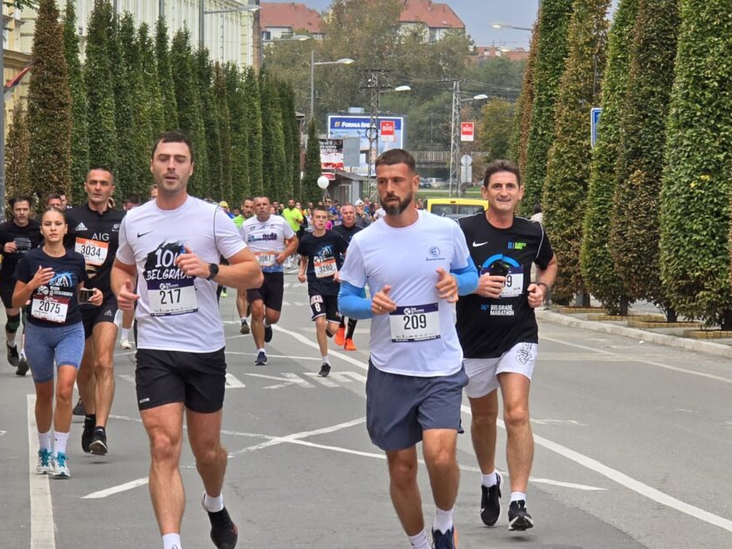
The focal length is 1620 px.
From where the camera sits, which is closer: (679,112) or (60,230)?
(60,230)

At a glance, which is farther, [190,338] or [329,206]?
[329,206]

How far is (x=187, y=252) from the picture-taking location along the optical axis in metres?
7.82

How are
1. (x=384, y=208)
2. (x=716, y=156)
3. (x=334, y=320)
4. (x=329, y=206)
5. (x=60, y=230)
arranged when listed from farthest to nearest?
(x=329, y=206), (x=716, y=156), (x=334, y=320), (x=60, y=230), (x=384, y=208)

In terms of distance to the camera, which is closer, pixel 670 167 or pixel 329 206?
pixel 670 167

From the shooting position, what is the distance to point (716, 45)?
969 inches

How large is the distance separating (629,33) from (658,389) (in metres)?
13.3

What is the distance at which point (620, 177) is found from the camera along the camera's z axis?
93.2ft

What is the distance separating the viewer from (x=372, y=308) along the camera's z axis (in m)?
7.48

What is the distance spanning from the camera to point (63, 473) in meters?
10.8

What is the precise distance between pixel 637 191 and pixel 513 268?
1921cm

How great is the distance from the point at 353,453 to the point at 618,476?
2117mm

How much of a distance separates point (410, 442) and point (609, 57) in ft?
74.3

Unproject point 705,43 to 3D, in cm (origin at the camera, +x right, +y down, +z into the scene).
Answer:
(522, -355, 2467)

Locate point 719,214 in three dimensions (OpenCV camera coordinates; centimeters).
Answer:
(545, -92, 2478)

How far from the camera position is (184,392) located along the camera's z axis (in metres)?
7.83

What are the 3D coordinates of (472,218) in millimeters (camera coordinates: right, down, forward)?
(623, -329, 9454)

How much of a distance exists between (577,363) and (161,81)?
157 ft

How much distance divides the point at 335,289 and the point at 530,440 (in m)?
10.9

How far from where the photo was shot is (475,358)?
916 centimetres

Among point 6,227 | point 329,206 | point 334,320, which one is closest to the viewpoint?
point 6,227

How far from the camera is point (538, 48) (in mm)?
35397

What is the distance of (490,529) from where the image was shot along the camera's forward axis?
8.94m
